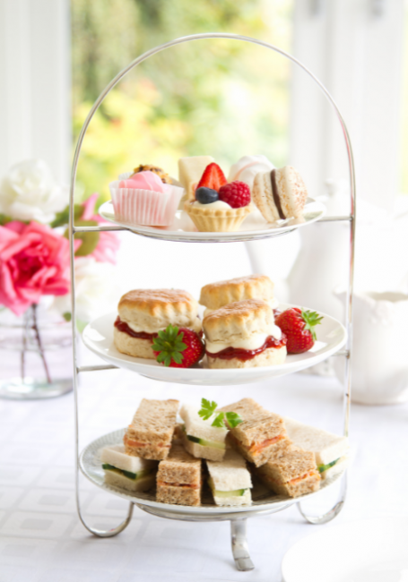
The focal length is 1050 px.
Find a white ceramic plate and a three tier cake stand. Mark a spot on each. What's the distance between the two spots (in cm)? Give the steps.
White ceramic plate: at (204, 374), depth: about 75.2 cm
Three tier cake stand: at (195, 378), depth: about 75.7 cm
Offset across the image: about 0.8 cm
Depth offset = 75.7 - 75.2 = 0.5 cm
Distance = sqrt(offset across the image^2 + depth offset^2) = sqrt(0.8^2 + 0.5^2) = 0.9 cm
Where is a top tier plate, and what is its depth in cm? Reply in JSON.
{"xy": [239, 235], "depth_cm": 73.8}
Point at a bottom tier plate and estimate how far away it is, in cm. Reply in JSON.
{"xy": [195, 513], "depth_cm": 78.7}
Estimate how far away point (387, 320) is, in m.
1.010
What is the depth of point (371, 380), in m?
1.024
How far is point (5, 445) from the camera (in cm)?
96.9
